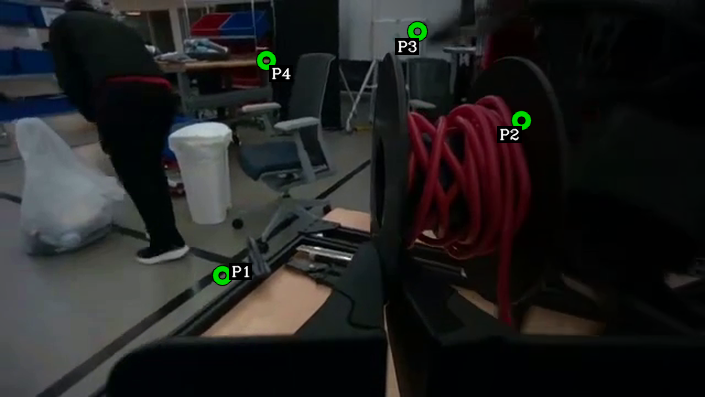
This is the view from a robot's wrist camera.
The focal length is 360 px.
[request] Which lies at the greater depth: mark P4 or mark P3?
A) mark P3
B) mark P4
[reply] A)
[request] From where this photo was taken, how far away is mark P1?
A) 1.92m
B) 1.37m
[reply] A)
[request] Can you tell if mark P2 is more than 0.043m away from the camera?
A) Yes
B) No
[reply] A)
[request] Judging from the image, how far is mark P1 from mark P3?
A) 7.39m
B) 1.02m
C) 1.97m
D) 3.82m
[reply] D)
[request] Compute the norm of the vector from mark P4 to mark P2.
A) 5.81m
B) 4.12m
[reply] B)
